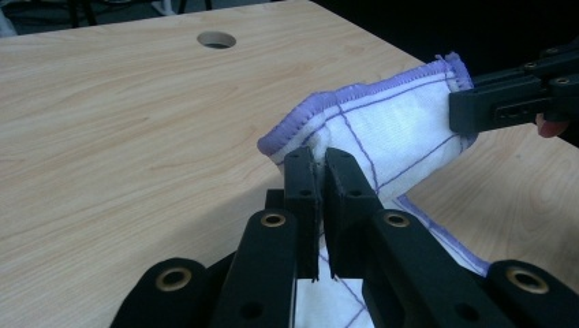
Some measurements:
Can you tell how much farther the camera is from pixel (208, 58) than from the cloth near (381, 129)? (Unit: inches) 8.8 inches
Compare pixel (355, 235) with pixel (44, 238): which one is closer to the camera? pixel (355, 235)
depth of pixel (116, 71)
(Unit: inches) 12.0 inches
What's the 3D distance the cloth near (381, 129) to pixel (355, 235)? (Unit: inches) 2.6 inches
Estimate the true distance between pixel (70, 64) and pixel (208, 58). (Unit: inches) 5.5 inches
how far away is pixel (538, 187) from the camera in this shot
(Unit: inches) 11.4 inches
